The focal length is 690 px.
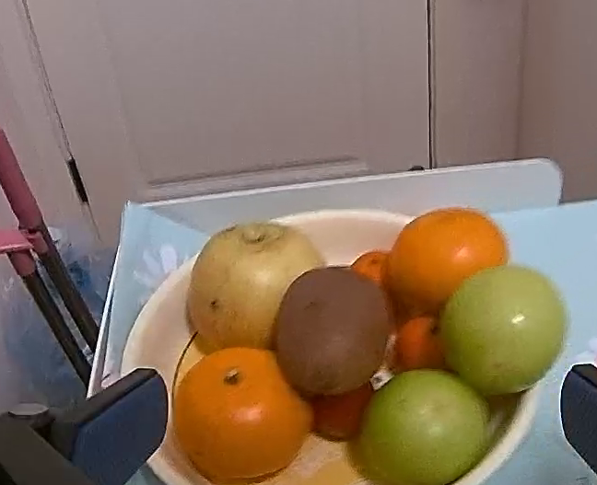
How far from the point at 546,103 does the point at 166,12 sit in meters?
0.730

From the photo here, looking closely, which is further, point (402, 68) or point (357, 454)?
point (402, 68)

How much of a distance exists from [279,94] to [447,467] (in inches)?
45.01

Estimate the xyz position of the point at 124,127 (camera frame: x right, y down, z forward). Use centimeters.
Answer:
(-35.7, -23.2, 136.5)

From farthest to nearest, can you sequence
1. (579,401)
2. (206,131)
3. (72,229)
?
(72,229) > (206,131) > (579,401)

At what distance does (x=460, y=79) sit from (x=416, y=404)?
116.4 centimetres

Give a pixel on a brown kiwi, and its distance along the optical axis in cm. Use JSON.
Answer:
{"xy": [333, 328], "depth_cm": 28.3}

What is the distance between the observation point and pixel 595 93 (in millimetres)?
987

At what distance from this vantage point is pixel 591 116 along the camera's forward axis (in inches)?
40.17

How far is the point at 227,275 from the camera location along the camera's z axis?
0.325 m

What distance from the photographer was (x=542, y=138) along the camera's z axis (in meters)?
1.275

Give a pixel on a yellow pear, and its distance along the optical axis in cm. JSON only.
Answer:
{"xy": [248, 283], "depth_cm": 32.2}

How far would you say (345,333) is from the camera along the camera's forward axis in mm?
283

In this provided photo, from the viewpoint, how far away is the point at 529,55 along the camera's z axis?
1263 millimetres

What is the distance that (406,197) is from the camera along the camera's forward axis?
1.375 feet

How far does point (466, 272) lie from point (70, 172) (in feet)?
4.129

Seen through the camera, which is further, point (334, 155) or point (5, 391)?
point (334, 155)

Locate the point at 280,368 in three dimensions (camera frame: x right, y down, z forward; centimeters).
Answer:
(-0.8, 5.4, 29.4)

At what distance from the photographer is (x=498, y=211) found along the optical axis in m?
0.427
